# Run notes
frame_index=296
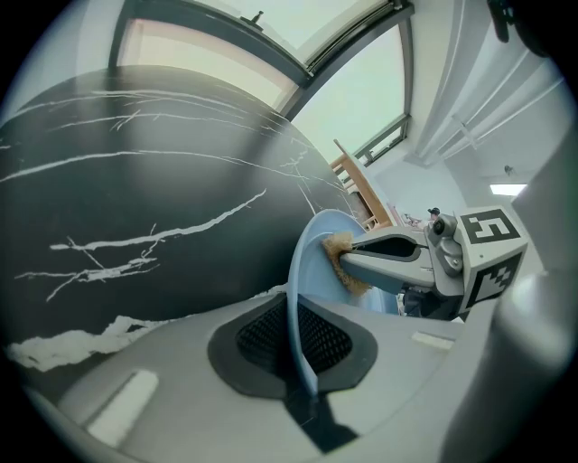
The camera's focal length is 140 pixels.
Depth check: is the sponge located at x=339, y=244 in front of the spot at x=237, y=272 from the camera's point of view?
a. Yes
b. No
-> b.
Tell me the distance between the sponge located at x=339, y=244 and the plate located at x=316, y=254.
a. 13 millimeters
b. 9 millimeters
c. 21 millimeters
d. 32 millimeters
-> d.
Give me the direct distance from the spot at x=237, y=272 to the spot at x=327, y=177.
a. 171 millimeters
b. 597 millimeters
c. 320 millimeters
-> c.
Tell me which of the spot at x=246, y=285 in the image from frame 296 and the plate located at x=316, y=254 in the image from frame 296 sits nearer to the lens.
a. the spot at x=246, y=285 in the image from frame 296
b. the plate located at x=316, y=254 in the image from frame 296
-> a.
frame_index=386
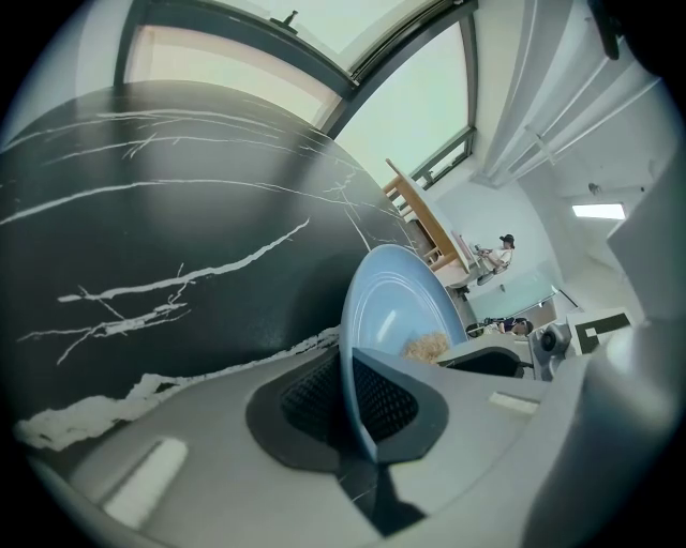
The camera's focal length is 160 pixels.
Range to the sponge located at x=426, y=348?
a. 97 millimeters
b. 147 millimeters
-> b.
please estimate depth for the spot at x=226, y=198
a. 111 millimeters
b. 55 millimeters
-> a.
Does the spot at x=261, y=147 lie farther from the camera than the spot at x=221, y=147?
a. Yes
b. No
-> a.
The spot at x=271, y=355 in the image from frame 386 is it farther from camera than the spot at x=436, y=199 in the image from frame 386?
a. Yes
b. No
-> b.
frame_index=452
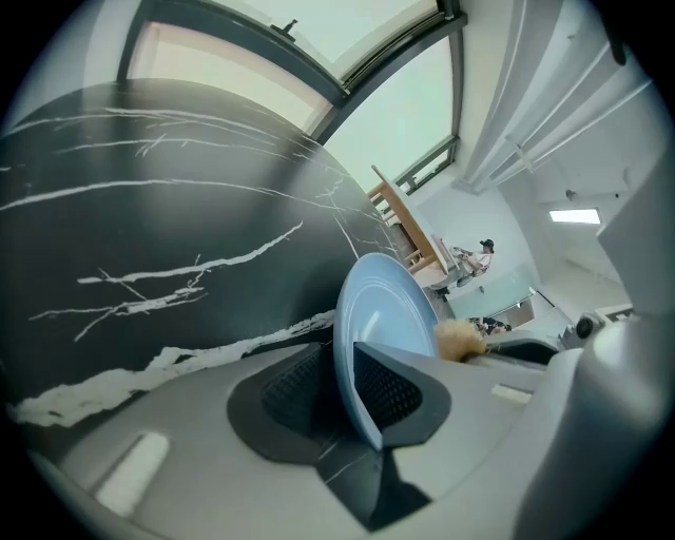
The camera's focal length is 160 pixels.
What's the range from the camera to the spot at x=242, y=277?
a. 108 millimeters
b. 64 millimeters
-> a.
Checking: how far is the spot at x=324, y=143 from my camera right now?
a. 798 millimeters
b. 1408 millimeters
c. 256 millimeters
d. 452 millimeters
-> a.
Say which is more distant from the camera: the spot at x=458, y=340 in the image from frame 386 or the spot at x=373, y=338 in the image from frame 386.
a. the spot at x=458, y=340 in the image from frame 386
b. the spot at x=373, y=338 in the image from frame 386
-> a.
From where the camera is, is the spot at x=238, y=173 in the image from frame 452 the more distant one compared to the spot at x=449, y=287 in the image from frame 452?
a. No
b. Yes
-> a.
